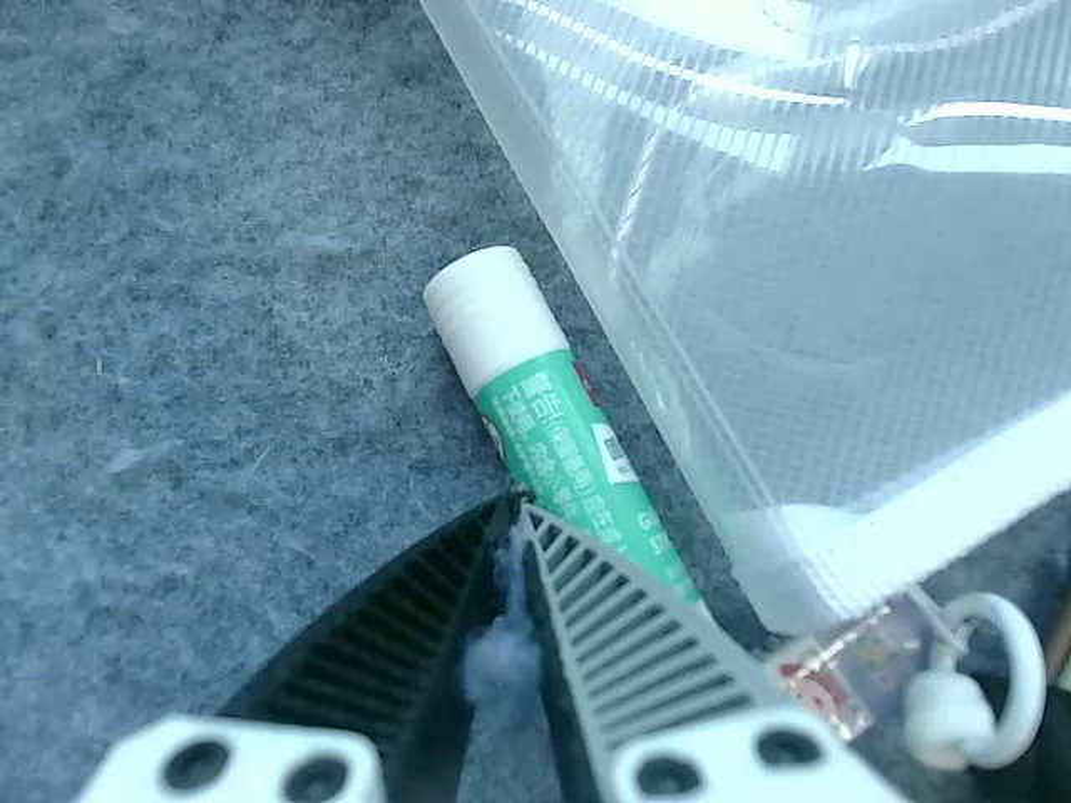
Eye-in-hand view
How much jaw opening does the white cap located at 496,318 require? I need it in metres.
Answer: 0.020
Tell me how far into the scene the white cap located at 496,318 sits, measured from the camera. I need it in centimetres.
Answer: 13.3
